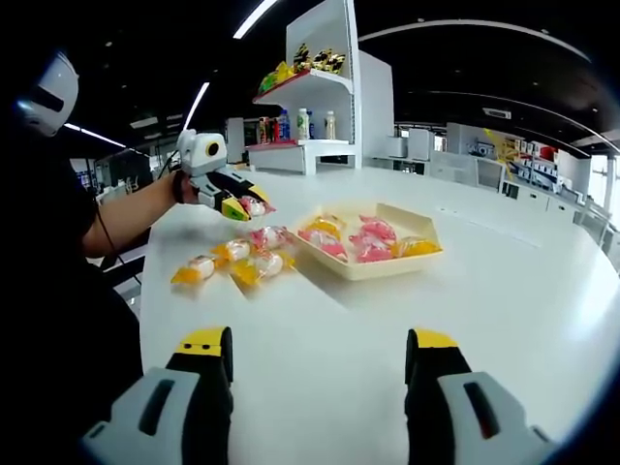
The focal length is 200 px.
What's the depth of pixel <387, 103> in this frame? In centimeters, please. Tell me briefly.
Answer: Pixel <387, 103> appears at a camera distance of 276.5 centimeters.
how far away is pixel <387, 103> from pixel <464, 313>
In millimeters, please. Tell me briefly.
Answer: The segment joining pixel <464, 313> and pixel <387, 103> has a length of 3585 millimeters.
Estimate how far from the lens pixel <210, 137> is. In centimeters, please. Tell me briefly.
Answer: From the viewpoint of this photo, pixel <210, 137> is 27.3 centimeters away.
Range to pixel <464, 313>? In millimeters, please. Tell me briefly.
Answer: The estimated depth of pixel <464, 313> from the camera is 152 millimeters.
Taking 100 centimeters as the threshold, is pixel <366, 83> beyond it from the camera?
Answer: yes
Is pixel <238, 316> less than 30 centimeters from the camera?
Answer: yes
